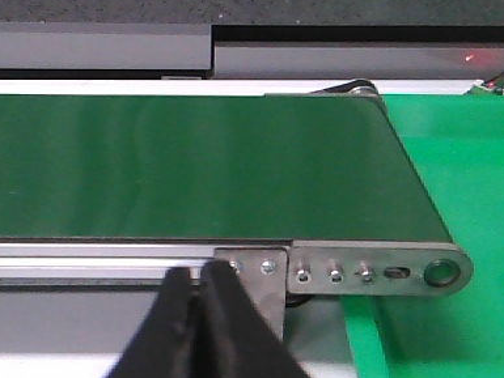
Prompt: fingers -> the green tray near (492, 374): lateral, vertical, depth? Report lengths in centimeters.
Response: Right: 13.9 centimeters / down: 14.0 centimeters / forward: 14.6 centimeters

